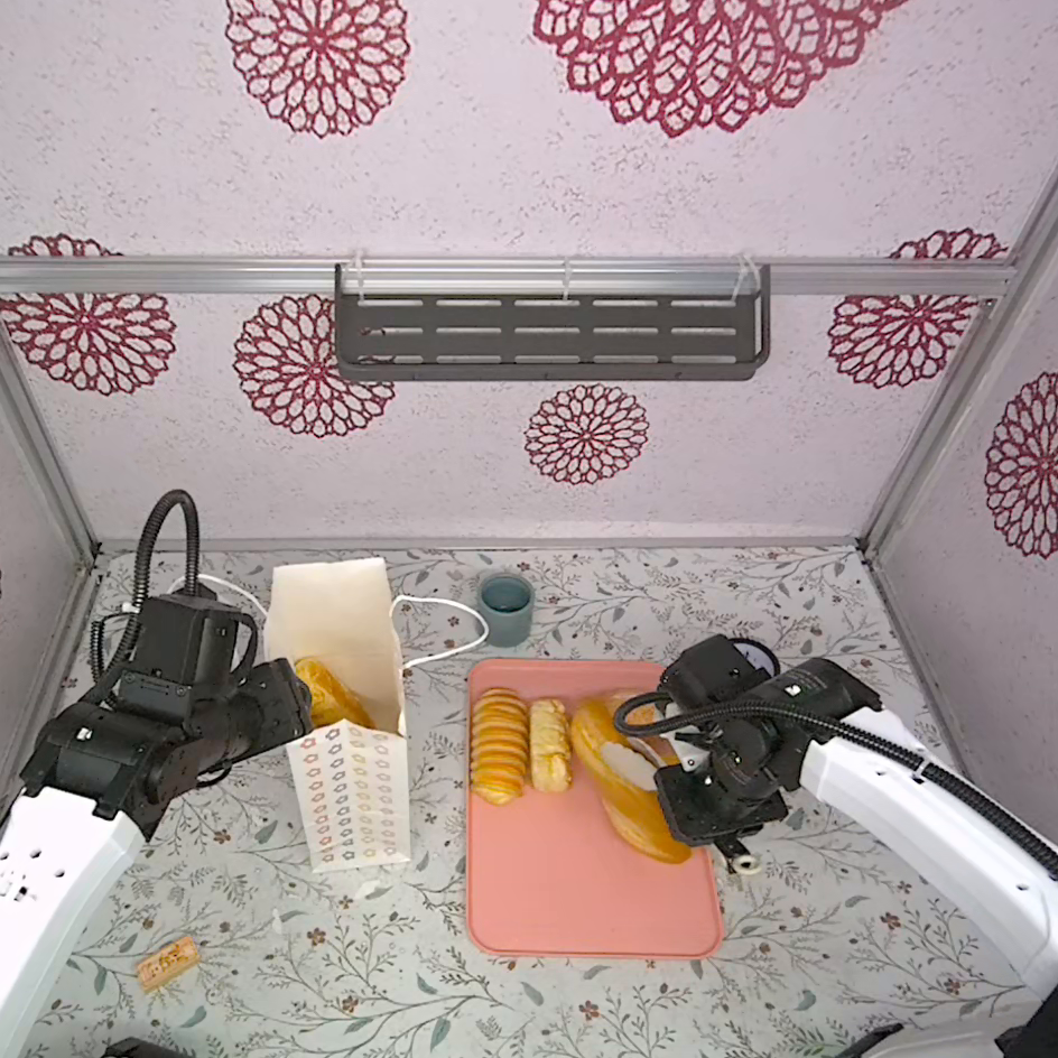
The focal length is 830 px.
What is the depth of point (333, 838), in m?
0.873
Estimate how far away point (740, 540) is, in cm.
126.2
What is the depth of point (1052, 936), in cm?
43.2
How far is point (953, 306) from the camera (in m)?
1.001
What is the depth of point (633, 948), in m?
0.854
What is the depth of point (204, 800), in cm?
97.5
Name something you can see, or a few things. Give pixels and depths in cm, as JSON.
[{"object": "small wooden block", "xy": [182, 956], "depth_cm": 84.6}]
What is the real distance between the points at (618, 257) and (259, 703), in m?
0.655
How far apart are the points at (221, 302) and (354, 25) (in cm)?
33.3
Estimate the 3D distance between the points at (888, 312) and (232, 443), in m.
0.847
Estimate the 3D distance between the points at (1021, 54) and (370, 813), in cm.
97.0
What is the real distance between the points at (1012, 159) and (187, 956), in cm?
118.7
